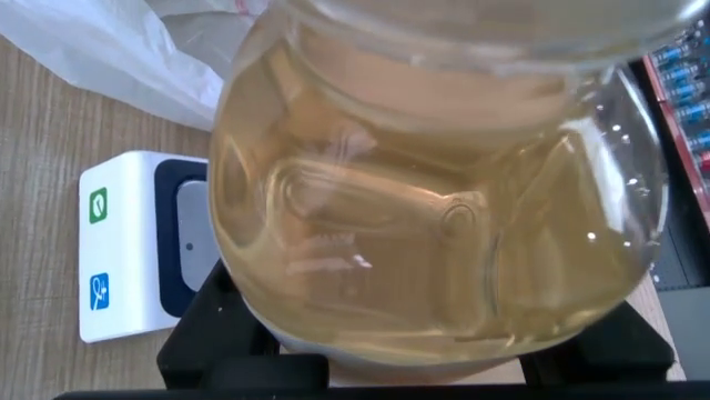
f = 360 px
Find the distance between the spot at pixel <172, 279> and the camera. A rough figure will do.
179 millimeters
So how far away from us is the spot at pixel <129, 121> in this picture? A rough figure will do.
241 millimeters
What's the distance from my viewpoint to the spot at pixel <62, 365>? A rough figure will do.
184 millimeters
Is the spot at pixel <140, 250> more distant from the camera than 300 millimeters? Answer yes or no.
no
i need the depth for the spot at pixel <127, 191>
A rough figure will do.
184 millimeters
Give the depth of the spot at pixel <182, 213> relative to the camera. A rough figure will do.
195 millimeters
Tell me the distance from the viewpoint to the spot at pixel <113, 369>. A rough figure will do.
200 millimeters
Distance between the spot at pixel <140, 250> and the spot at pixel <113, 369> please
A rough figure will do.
80 millimeters
